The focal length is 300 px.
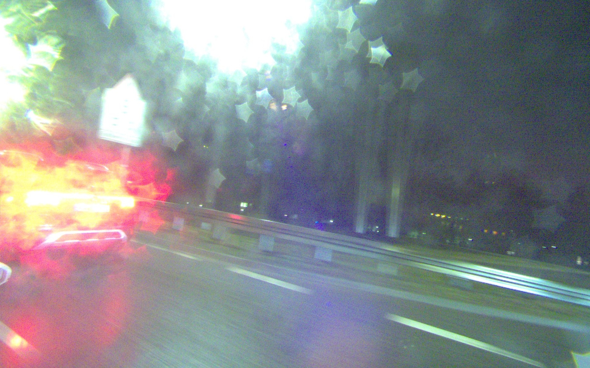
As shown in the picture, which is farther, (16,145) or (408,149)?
(16,145)

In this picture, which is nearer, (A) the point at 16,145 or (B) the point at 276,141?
(B) the point at 276,141

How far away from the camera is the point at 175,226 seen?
29.3 feet

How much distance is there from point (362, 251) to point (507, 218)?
196ft

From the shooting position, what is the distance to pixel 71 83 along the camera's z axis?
30.4 feet

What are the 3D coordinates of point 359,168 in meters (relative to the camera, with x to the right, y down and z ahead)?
(3.77, -1.37, 18.02)

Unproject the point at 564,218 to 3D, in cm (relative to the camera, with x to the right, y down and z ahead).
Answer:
(4731, 440, 5339)

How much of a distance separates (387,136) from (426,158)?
58331 mm

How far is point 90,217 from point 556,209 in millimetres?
71434

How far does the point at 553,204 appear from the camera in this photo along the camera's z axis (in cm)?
5434

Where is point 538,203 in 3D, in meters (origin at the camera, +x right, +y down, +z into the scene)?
(47.26, 2.19, 59.23)

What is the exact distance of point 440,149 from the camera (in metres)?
75.8

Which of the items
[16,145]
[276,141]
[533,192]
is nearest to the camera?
[276,141]

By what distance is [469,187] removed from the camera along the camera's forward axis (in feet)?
245

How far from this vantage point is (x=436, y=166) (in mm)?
76857

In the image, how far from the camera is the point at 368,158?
18173mm

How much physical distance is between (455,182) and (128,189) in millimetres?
68588

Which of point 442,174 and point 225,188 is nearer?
point 225,188

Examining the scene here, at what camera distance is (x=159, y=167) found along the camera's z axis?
10.7 m

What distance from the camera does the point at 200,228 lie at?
9.38 m

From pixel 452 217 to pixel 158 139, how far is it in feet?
170

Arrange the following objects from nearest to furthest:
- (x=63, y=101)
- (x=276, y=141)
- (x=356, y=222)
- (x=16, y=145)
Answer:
(x=63, y=101) → (x=276, y=141) → (x=356, y=222) → (x=16, y=145)

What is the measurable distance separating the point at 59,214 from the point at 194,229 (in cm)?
482
